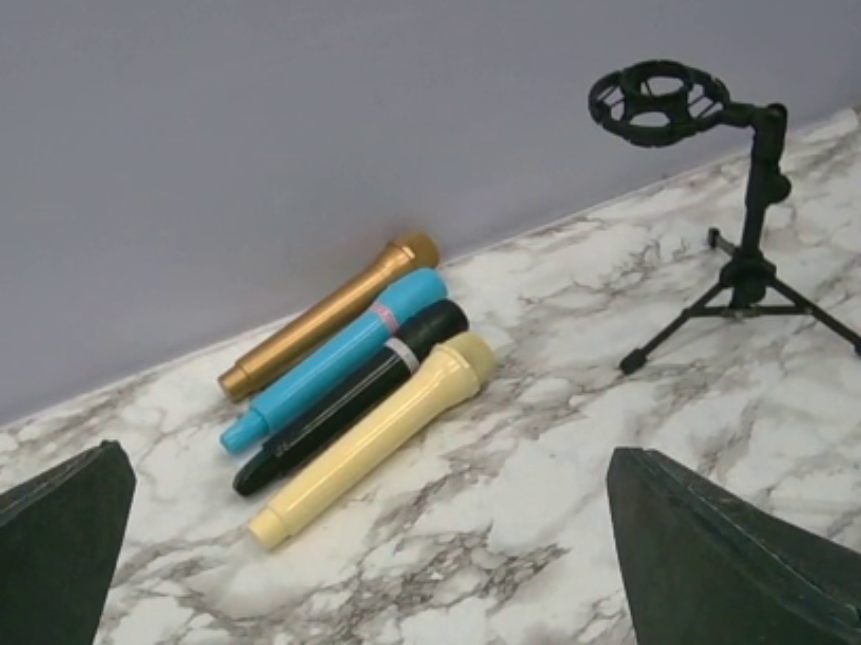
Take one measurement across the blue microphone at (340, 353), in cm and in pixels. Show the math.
Actual span ≈ 23.2 cm
Opposite edges: (225, 448), (436, 275)
Apparent span = √((436 - 225)² + (448 - 275)²) = 273 px
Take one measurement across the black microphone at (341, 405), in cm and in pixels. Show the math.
Actual span ≈ 23.3 cm
Opposite edges: (239, 494), (457, 306)
Apparent span = √((457 - 239)² + (494 - 306)²) = 288 px
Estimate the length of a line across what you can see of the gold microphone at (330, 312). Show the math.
Actual span ≈ 23.1 cm
Opposite edges: (223, 390), (431, 241)
Apparent span = √((431 - 223)² + (390 - 241)²) = 256 px
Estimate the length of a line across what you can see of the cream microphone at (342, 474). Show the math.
Actual span ≈ 23.0 cm
Opposite edges: (265, 546), (485, 342)
Apparent span = √((485 - 265)² + (546 - 342)²) = 300 px
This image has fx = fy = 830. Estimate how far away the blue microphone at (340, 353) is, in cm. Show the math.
Depth = focal length · actual span / apparent span = 830 · 23.2 / 273 = 70.5 cm
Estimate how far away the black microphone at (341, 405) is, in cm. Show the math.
Depth = focal length · actual span / apparent span = 830 · 23.3 / 288 = 67.1 cm
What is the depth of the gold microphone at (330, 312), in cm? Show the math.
Depth = focal length · actual span / apparent span = 830 · 23.1 / 256 = 74.9 cm
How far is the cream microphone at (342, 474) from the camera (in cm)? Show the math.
Depth = focal length · actual span / apparent span = 830 · 23.0 / 300 = 63.6 cm
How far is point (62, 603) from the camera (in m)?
0.121
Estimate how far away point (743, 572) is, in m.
0.092
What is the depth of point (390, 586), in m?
0.564
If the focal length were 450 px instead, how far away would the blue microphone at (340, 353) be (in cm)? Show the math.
Depth = focal length · actual span / apparent span = 450 · 23.2 / 273 = 38.2 cm
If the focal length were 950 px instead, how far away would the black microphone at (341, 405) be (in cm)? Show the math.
Depth = focal length · actual span / apparent span = 950 · 23.3 / 288 = 76.9 cm
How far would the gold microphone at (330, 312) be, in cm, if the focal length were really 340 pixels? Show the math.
Depth = focal length · actual span / apparent span = 340 · 23.1 / 256 = 30.7 cm
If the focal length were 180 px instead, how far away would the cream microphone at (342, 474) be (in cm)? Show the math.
Depth = focal length · actual span / apparent span = 180 · 23.0 / 300 = 13.8 cm
